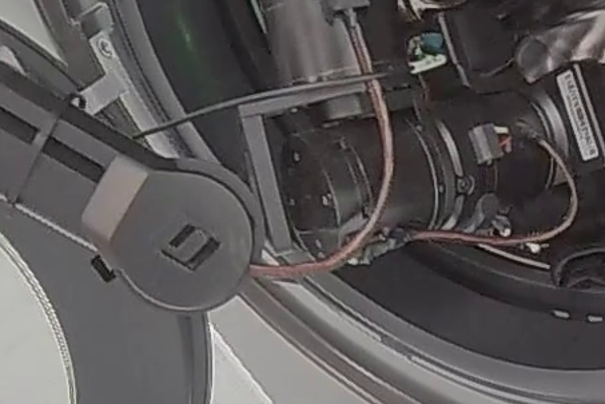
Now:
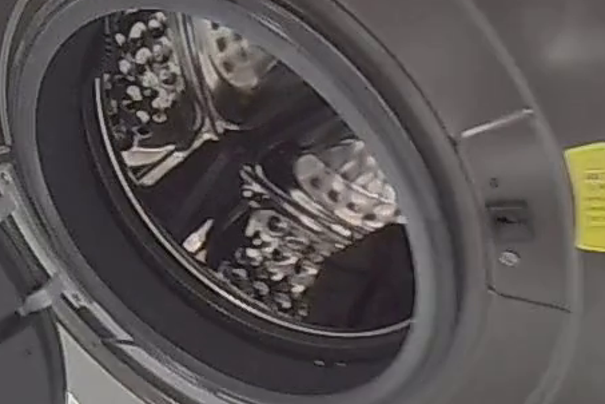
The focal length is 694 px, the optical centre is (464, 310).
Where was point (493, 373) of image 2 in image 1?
out of view
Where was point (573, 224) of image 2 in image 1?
out of view
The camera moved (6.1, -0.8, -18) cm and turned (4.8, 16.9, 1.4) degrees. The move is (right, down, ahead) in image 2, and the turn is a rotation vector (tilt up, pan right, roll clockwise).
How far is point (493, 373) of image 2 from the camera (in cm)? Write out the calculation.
In image 1: out of view, so can't triangulate
Estimated depth ≈ 40.2 cm
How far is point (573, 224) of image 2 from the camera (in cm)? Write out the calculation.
In image 1: out of view, so can't triangulate
Estimated depth ≈ 31.1 cm
